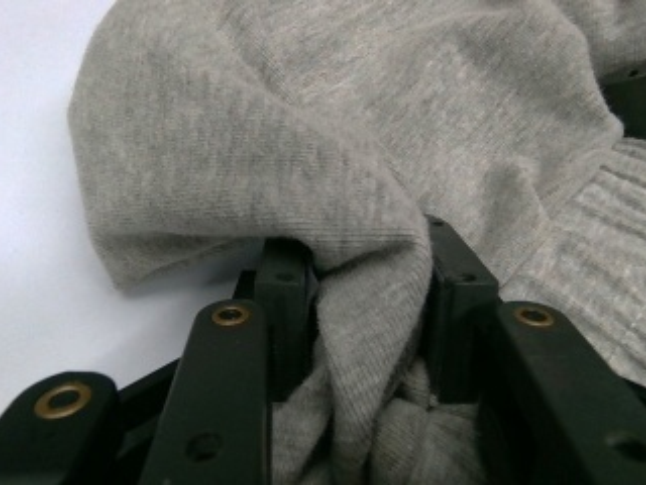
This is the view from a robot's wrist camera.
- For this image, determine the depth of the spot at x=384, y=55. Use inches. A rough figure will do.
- The spot at x=384, y=55 sits about 4 in away.
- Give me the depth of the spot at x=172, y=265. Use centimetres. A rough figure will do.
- Roughly 10 cm from the viewpoint.
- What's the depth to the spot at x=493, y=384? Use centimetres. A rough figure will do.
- 7 cm or so.
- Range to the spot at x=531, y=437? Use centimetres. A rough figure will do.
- Roughly 6 cm.
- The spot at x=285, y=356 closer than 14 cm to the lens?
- yes
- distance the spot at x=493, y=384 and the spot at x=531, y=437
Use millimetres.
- I get 10 mm.
